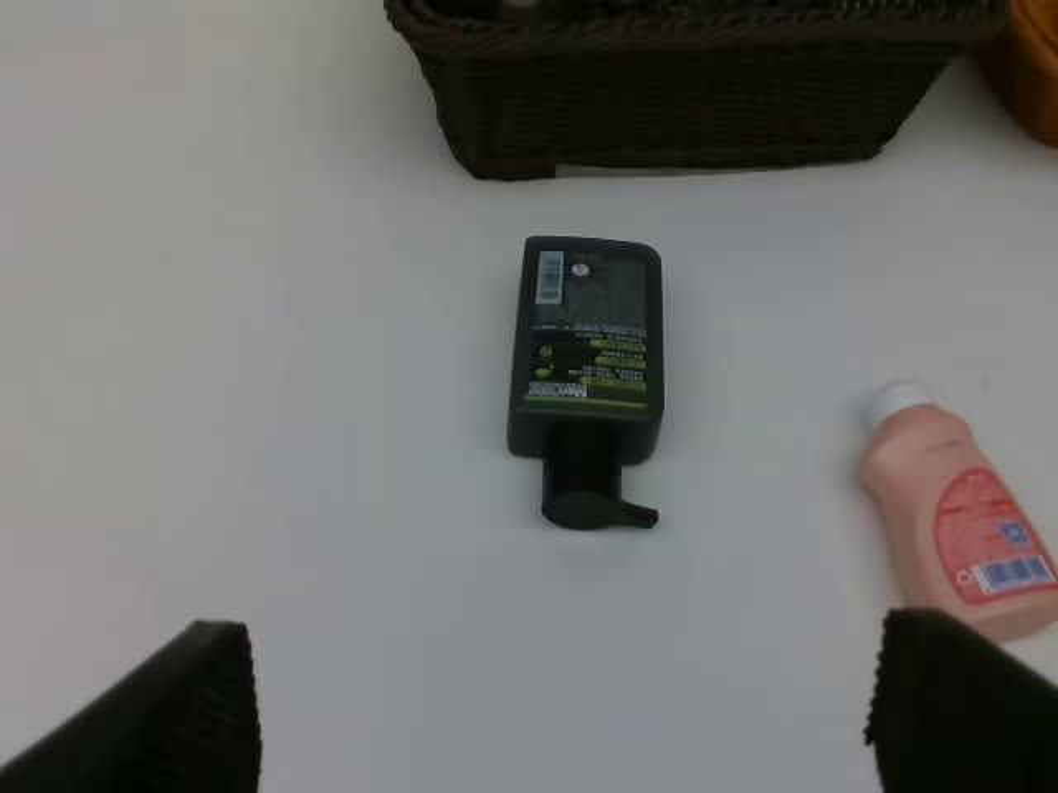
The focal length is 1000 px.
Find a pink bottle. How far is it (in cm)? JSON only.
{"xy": [951, 514], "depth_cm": 38.8}
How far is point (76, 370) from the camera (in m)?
0.441
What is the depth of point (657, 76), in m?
0.472
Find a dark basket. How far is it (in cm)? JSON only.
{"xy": [695, 108], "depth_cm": 49.4}
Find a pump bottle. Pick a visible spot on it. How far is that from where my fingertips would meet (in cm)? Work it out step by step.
Where the fingertips would meet: pixel (564, 647), depth ≈ 12.4 cm
Pump bottle: pixel (587, 354), depth ≈ 41.9 cm
Forward = object depth − fingertip depth = 41.9 − 12.4 = 29.5 cm
Right of the fingertips ≈ 1.8 cm
Down from the fingertips ≈ -5.1 cm
Total distance = √(forward² + right² + down²) = √(29.5² + 1.8² + (-5.1)²) = 30.0 cm
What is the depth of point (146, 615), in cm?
38.0
